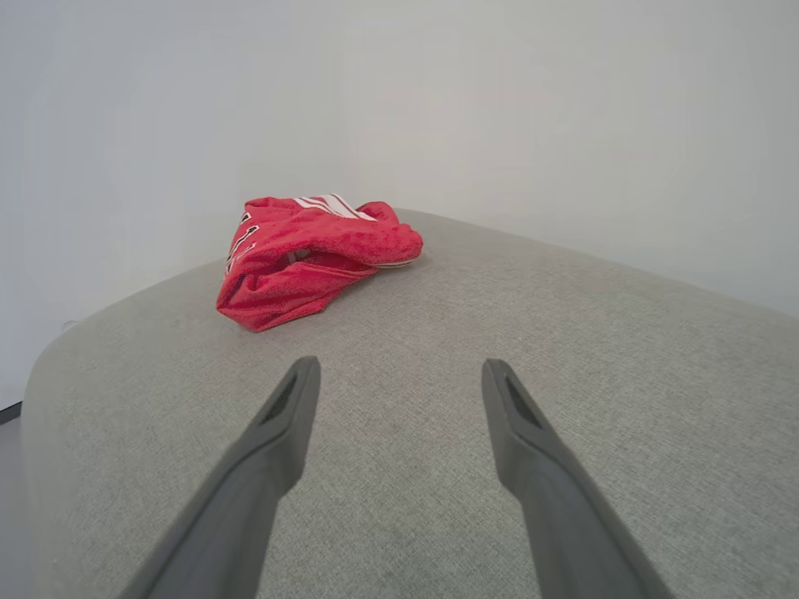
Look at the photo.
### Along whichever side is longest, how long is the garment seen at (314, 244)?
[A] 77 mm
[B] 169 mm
[B] 169 mm

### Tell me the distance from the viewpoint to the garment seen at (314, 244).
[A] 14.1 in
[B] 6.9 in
[A] 14.1 in

